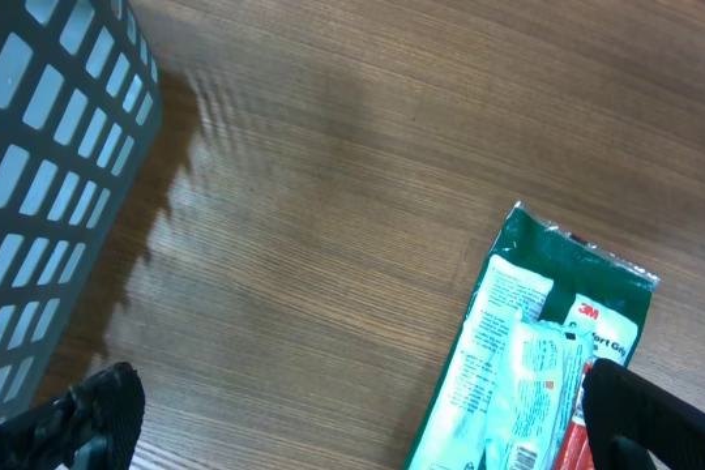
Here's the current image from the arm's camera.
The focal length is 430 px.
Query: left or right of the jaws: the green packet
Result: right
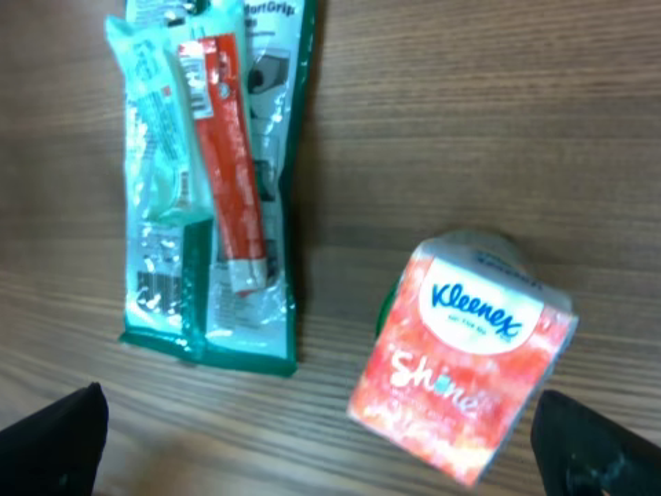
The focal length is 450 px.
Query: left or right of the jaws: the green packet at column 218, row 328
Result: left
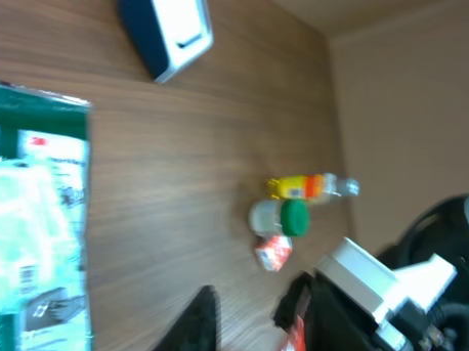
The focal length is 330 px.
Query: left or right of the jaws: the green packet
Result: left
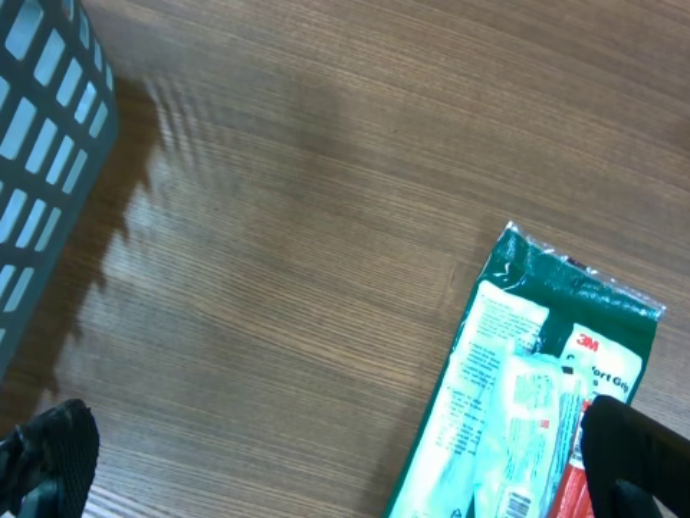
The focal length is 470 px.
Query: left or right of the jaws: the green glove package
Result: right
